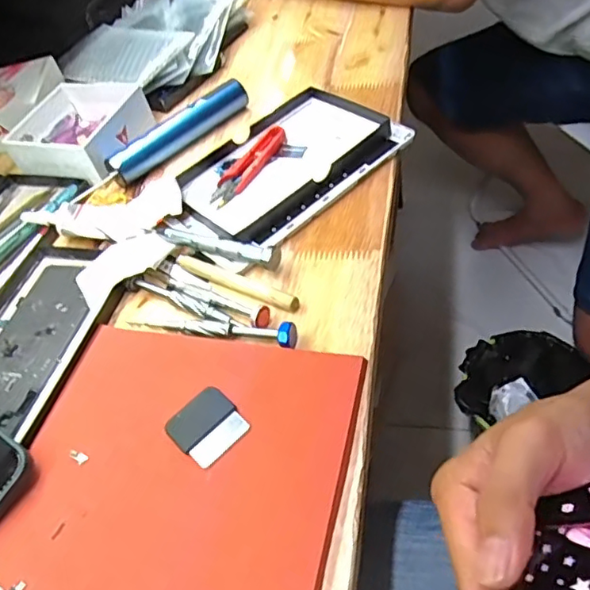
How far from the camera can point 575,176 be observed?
1068mm

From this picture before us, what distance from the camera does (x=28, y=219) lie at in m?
0.480

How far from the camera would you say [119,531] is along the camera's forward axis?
311 mm

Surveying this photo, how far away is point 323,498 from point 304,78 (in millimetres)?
443

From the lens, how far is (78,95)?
0.582 metres

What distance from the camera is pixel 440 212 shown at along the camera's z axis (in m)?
1.368

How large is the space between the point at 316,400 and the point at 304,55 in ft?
1.395

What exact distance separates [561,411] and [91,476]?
0.256 metres

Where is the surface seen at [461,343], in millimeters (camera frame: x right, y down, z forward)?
(341, 100, 1164)

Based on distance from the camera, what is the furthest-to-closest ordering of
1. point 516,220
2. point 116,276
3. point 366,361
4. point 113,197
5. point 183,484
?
point 516,220 → point 113,197 → point 116,276 → point 366,361 → point 183,484

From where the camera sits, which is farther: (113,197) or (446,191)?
(446,191)

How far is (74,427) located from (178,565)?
0.368 feet

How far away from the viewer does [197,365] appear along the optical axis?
0.368m

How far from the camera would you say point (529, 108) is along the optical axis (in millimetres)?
926

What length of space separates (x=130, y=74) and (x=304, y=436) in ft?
1.373

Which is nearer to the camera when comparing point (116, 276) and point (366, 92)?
point (116, 276)

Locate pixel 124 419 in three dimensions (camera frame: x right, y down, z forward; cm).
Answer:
(-10.6, 7.7, 35.3)

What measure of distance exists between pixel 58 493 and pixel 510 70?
85.0 centimetres

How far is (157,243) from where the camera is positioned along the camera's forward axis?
449mm

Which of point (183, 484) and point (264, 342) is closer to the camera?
point (183, 484)

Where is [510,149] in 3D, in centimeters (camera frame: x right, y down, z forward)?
(40.2, -27.1, 106.0)

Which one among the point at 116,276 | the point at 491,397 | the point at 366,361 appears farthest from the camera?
the point at 491,397

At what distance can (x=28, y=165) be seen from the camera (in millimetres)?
532
